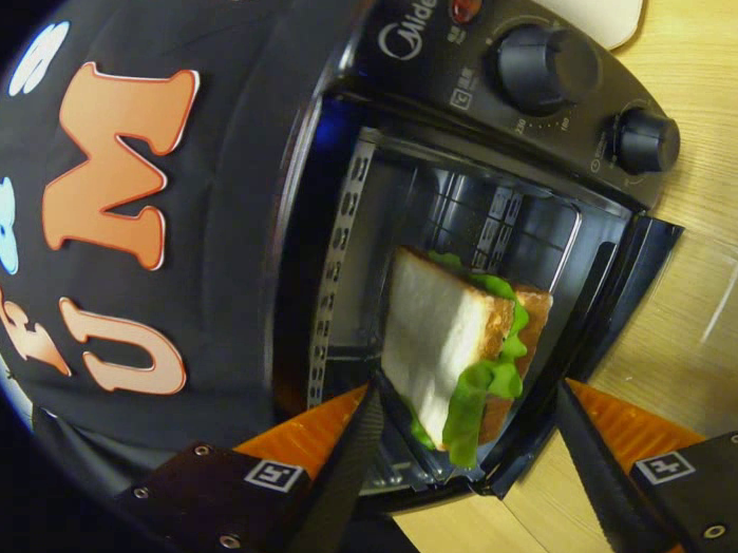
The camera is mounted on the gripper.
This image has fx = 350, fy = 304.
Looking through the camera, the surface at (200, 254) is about 0.531 m away.
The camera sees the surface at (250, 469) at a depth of 0.081 m.
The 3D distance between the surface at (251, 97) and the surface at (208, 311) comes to 0.415 m.
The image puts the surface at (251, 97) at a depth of 0.430 m.
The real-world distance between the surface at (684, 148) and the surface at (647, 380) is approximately 0.173 m.
